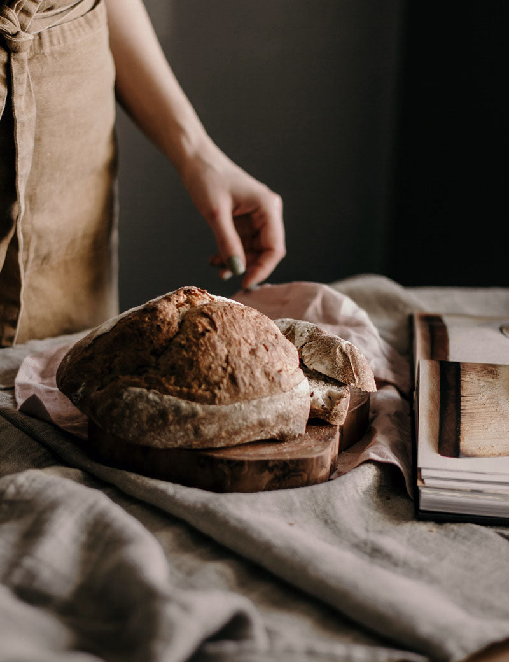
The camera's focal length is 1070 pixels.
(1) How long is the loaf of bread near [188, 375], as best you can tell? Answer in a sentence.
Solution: It's about 215 millimeters long.
